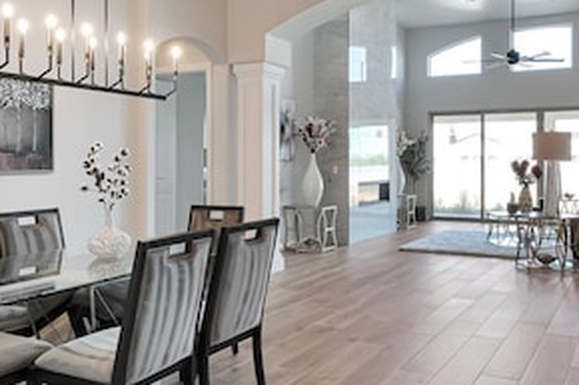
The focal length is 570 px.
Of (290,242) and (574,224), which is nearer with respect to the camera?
(574,224)

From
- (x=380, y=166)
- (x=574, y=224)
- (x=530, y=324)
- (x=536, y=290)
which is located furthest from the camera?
(x=380, y=166)

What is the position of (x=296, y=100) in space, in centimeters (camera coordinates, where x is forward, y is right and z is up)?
(841, 14, 136)

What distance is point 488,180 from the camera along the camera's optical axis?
1145 centimetres

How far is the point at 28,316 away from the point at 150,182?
96.8 inches

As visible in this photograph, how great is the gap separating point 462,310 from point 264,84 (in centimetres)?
318

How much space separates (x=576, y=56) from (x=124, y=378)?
1058 cm

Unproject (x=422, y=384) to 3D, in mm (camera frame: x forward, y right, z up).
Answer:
(3149, 763, -1085)

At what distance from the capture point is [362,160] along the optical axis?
8937mm

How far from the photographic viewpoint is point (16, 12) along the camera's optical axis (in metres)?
4.53

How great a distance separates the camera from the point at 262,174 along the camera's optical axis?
6285mm

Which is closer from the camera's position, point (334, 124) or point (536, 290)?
point (536, 290)

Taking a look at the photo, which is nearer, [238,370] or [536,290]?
[238,370]

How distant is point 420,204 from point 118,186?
30.7 feet

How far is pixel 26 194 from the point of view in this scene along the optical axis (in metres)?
4.65

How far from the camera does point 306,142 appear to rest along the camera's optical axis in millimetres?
8167

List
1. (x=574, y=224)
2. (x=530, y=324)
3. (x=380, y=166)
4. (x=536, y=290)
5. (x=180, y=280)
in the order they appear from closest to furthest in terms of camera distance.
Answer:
(x=180, y=280) → (x=530, y=324) → (x=536, y=290) → (x=574, y=224) → (x=380, y=166)

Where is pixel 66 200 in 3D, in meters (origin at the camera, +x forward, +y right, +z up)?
(4.91, -1.78, -0.06)

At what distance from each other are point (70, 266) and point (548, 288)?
440 cm

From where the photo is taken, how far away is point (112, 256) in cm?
330

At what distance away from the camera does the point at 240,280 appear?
2859 millimetres

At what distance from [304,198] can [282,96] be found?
1.47 m

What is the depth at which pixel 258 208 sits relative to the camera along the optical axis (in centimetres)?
628
